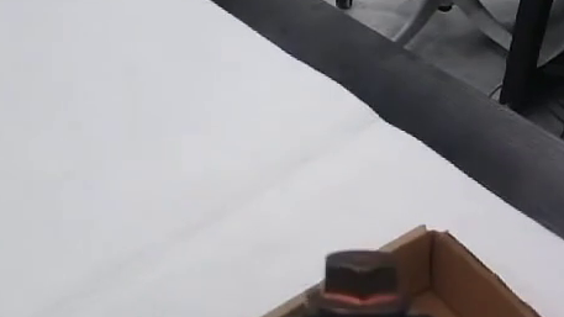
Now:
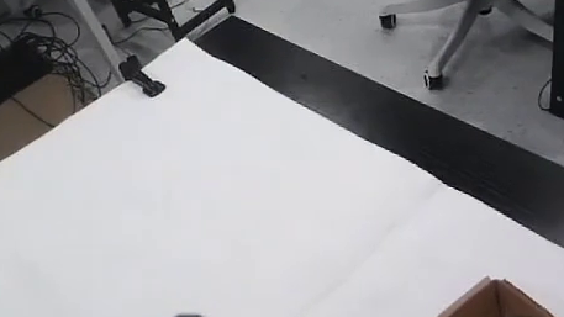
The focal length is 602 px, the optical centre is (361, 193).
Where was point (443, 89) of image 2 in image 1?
hidden
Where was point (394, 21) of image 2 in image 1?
[350, 1]
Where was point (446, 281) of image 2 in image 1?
[365, 233]
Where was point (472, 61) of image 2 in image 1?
[424, 55]
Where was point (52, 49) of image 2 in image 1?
out of view
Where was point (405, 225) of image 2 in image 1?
[323, 158]
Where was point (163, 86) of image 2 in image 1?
out of view
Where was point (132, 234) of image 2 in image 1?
out of view
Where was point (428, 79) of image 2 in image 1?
hidden
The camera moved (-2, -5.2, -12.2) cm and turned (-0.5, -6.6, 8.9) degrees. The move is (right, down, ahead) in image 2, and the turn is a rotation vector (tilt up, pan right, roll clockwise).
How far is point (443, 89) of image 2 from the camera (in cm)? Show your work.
In image 1: hidden, so can't triangulate
Estimated depth ~ 180.4 cm
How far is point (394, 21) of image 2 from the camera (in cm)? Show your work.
In image 1: (350, 1)
Lens distortion: small
Corrected for the turn = (350, 1) rotated by (0.5, 6.6, -8.9) degrees = (389, -6)
Parallax in y = -6 - 21 = -27 px
Pixels from centre = -6 - 193 = -199 px
Depth = (focal length * move down - pixels from centre * move ahead) / parallax = (602 * (-5.2) - (-199) * (-12.2)) / (-27) = (-3130.4 - 2427.8) / (-27) = -5558.2 / (-27) = 205.9 cm
